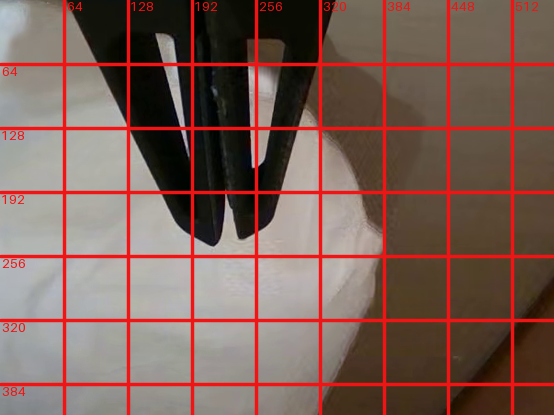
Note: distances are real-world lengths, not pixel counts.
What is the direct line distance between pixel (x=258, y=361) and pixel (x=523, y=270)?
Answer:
The estimated distance from pixel (x=523, y=270) to pixel (x=258, y=361) is 96.6 centimeters.
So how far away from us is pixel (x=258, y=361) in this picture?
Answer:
In this image, the depth of pixel (x=258, y=361) is roughly 51.7 centimeters.
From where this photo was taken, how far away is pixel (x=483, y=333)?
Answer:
The depth of pixel (x=483, y=333) is 146.8 centimeters.
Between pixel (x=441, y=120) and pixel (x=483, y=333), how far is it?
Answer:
distance from pixel (x=483, y=333) to pixel (x=441, y=120) is roughly 67.9 centimeters
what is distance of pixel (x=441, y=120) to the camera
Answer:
The camera sees pixel (x=441, y=120) at a depth of 101.8 centimeters.
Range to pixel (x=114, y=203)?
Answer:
In this image, the depth of pixel (x=114, y=203) is roughly 48.5 centimeters.
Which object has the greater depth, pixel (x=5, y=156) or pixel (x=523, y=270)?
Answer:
Of pixel (x=5, y=156) and pixel (x=523, y=270), the one sitting further away is pixel (x=523, y=270).
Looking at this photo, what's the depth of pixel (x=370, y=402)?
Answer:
Looking through the camera, pixel (x=370, y=402) is about 166.9 centimeters away.
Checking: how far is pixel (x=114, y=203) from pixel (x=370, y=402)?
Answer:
The vector from pixel (x=114, y=203) to pixel (x=370, y=402) has a length of 135.9 centimeters.
